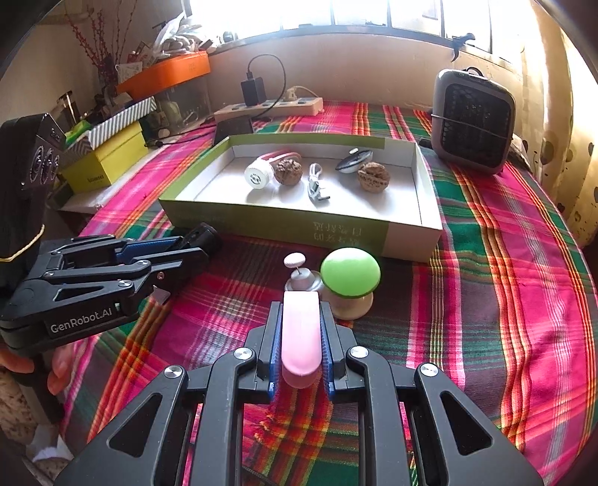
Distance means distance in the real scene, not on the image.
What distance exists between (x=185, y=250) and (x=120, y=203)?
27.0 centimetres

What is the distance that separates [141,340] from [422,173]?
277 millimetres

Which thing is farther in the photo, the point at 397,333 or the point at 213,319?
the point at 213,319

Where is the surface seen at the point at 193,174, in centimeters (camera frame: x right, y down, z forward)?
(-11.6, -8.5, 22.9)

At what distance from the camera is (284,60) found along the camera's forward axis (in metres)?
0.45

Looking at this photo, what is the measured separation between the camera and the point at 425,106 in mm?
432

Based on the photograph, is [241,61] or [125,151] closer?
[125,151]

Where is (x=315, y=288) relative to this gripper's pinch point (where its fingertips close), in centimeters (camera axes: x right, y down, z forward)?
(0.9, -1.5, 0.4)

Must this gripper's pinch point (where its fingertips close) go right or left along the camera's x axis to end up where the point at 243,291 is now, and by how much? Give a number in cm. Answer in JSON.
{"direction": "left", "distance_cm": 3.9}

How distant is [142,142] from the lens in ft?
1.36

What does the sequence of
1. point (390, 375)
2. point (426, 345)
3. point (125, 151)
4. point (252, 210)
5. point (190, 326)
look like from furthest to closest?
point (125, 151), point (252, 210), point (190, 326), point (426, 345), point (390, 375)

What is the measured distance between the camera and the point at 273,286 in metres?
0.16

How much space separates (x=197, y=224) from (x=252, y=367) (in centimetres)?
16.1

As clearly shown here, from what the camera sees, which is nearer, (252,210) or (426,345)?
(426,345)

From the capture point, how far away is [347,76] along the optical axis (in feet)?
1.46

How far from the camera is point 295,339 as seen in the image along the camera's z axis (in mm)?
99

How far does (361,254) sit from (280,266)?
0.06 meters

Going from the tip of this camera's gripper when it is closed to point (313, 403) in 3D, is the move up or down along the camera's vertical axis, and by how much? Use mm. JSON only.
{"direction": "down", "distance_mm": 45}

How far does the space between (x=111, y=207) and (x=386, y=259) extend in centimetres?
40.4

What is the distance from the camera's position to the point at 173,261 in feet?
0.42

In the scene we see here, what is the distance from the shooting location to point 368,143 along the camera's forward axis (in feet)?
0.76

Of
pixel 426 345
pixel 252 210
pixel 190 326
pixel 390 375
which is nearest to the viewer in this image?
pixel 390 375

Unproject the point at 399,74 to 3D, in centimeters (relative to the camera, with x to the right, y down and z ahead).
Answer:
(25.1, -43.2, 39.8)

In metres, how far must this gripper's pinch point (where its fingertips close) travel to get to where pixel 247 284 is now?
0.05

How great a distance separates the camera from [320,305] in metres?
0.11

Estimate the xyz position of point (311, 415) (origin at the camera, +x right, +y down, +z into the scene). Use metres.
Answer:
(0.007, 0.087, 0.099)

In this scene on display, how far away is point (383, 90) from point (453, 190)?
413 mm
